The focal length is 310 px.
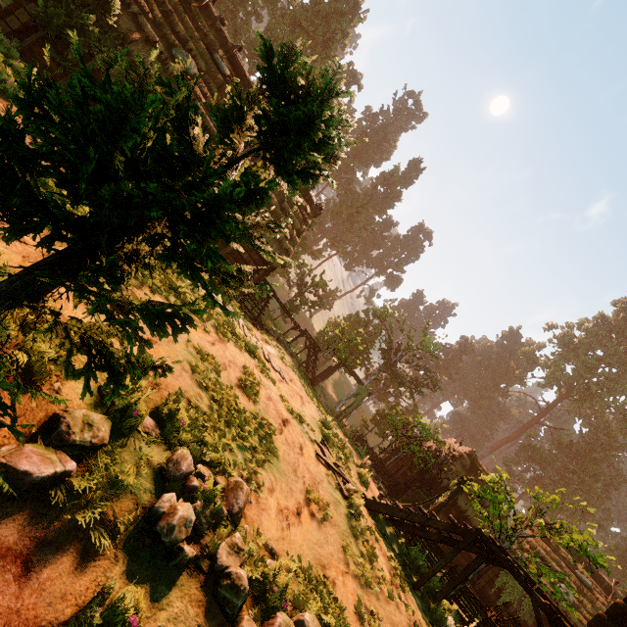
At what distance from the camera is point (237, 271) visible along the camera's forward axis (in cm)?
207

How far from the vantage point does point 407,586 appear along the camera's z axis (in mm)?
7117

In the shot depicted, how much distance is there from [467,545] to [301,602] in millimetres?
5307

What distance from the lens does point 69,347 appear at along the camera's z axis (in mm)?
2080

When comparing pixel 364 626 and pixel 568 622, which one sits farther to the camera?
pixel 568 622

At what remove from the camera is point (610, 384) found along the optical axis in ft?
157

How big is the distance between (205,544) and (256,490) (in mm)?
1720

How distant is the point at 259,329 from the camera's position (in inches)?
721

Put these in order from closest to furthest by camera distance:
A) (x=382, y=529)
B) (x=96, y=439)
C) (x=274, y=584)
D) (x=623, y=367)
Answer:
(x=96, y=439), (x=274, y=584), (x=382, y=529), (x=623, y=367)

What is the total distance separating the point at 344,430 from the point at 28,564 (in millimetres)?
21000

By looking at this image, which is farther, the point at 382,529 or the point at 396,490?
the point at 396,490

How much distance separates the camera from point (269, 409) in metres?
8.20

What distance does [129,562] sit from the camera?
2943 mm

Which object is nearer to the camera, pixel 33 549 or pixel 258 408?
pixel 33 549

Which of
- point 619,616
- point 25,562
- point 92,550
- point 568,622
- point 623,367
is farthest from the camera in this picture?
point 623,367

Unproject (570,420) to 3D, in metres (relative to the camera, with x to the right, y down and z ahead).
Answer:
(54.24, 22.63, 66.12)

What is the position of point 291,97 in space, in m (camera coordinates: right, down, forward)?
(-0.15, -1.45, 2.11)

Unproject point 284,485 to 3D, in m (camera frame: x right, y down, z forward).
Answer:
(-0.58, 3.45, 6.29)

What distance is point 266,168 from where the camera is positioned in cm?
212

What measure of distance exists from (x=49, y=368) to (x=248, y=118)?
3.20 meters

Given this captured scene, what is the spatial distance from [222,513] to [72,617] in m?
1.69

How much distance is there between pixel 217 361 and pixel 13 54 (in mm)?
10278

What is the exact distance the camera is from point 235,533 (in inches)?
154
